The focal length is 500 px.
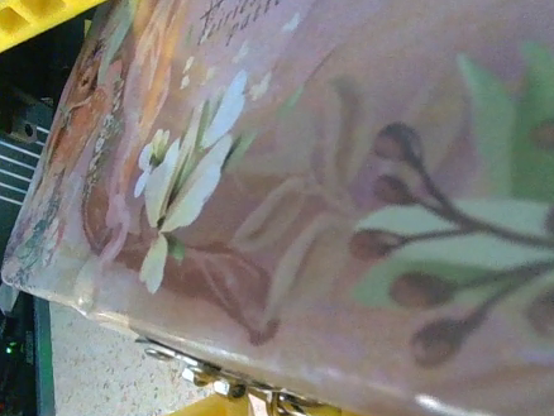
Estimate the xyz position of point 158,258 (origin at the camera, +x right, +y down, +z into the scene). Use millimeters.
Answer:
(-17, 8, 73)

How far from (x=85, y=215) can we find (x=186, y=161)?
0.046m

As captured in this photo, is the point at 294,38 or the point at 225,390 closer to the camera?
the point at 294,38

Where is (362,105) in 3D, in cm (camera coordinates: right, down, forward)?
(0.8, -0.9, 4.5)

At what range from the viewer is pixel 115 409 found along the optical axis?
0.265m

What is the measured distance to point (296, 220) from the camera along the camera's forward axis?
4.8cm

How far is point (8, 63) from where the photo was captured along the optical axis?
0.214m

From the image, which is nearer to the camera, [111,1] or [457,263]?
[457,263]

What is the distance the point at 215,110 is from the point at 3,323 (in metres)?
0.503

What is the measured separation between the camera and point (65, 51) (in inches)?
9.44

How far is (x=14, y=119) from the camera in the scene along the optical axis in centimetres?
22.6

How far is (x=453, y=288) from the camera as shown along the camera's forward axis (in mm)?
33

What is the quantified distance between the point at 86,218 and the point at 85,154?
0.025 meters

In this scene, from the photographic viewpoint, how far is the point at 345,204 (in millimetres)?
43

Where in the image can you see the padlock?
(283, 403)

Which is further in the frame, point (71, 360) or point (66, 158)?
point (71, 360)

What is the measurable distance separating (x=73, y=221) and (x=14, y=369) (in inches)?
14.31

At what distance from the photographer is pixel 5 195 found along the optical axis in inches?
26.70
